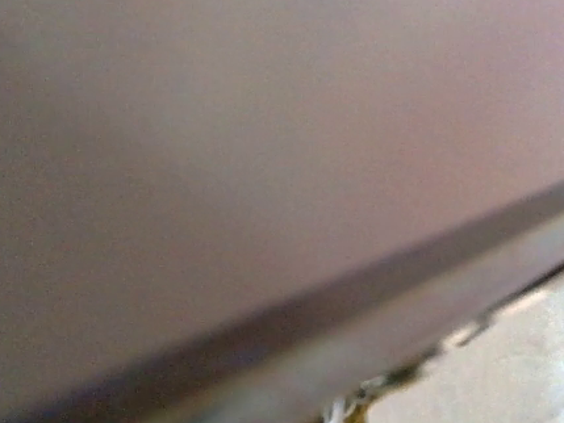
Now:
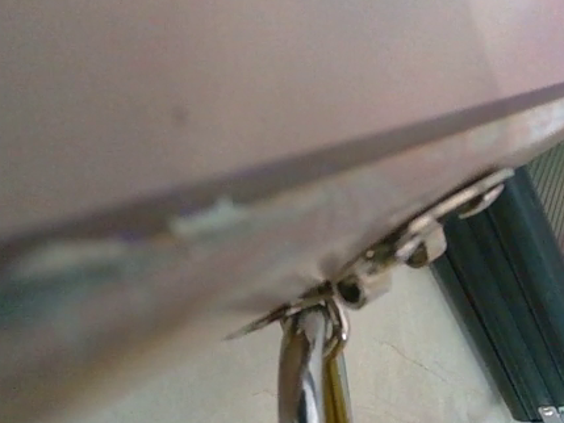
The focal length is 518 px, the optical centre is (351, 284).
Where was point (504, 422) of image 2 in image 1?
out of view
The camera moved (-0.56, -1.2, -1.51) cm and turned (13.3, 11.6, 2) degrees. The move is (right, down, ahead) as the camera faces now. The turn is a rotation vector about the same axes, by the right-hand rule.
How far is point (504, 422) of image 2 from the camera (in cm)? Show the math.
In image 1: out of view, so can't triangulate
Depth ≈ 32.7 cm
